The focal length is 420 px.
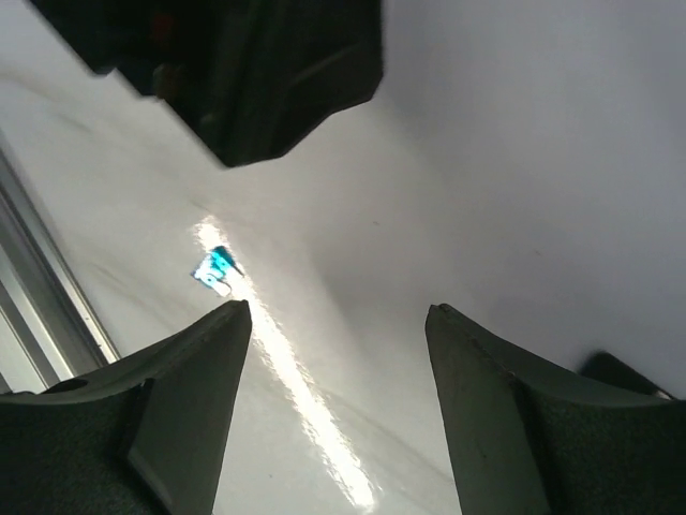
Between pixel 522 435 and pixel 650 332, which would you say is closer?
pixel 522 435

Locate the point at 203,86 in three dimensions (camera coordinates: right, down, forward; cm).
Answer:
(-3.1, -3.8, 9.2)

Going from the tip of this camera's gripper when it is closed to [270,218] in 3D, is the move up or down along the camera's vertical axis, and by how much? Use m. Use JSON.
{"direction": "up", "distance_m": 0.038}

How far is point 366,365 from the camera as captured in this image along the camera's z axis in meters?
0.197

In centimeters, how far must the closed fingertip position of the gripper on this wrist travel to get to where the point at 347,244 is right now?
5.2

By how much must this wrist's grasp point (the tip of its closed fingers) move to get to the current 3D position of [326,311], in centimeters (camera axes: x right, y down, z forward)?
(-0.4, 0.6, 4.9)

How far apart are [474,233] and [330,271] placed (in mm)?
67

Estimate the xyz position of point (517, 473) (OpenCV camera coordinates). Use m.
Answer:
(0.030, 0.038, 0.074)

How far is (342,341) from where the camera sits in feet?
0.649

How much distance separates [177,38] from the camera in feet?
0.302

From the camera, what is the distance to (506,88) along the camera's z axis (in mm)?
178

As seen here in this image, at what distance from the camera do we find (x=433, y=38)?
181mm

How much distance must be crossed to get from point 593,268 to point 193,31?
0.173 metres

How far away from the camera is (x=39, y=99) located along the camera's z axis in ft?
0.692

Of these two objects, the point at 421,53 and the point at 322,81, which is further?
the point at 421,53

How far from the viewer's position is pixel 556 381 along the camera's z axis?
0.259 feet

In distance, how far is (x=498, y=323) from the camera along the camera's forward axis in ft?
0.613

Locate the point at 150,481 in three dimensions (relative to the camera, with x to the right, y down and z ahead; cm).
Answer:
(-3.4, 3.8, 7.2)

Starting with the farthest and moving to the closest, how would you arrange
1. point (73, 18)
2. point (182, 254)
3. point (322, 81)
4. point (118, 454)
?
point (182, 254)
point (322, 81)
point (73, 18)
point (118, 454)

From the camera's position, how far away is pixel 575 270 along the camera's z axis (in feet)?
0.591

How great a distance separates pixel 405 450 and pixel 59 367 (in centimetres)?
18.5

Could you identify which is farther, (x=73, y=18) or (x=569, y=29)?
(x=569, y=29)

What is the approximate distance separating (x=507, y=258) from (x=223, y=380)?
0.424ft

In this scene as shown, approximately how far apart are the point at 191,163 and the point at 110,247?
0.061 m

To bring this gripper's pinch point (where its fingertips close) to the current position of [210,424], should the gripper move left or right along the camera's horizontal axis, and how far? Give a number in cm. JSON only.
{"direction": "left", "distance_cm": 2.8}

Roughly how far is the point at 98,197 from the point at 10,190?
5.1 centimetres

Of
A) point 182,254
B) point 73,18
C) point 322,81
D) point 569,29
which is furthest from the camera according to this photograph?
point 182,254
